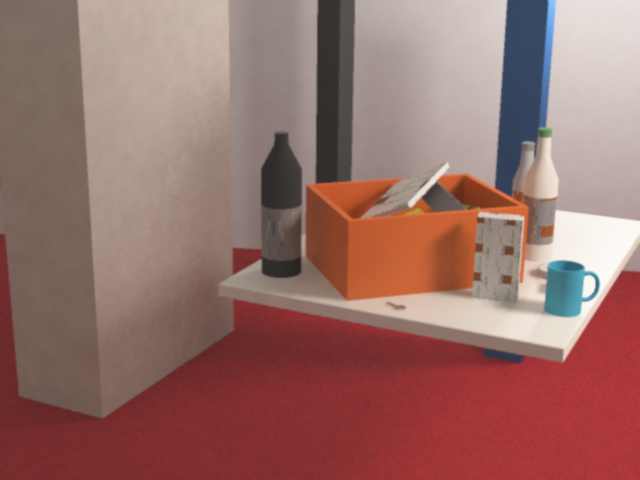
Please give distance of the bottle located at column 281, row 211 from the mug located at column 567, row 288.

61 centimeters

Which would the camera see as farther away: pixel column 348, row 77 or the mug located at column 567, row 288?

pixel column 348, row 77

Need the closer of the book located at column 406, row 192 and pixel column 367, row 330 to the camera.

the book located at column 406, row 192

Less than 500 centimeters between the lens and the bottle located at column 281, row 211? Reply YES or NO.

YES

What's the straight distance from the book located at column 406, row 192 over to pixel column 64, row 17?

123 centimeters

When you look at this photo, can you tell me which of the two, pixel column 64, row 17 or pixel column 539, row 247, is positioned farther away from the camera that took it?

pixel column 64, row 17

